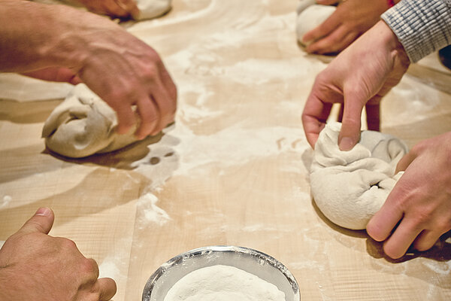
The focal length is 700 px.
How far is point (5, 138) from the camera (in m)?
1.085
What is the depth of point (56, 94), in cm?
118.8
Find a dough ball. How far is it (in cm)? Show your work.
Location: (354, 175)
Opposite edges: (327, 217), (380, 132)
Span in pixels = sqrt((380 - 327)^2 + (217 - 132)^2) = 100 px
Real span: about 13.0 cm
Distance from the camera = focal length * real span / span in pixels = 700 * 13.0 / 100 = 91.0 cm
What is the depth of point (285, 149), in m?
1.050
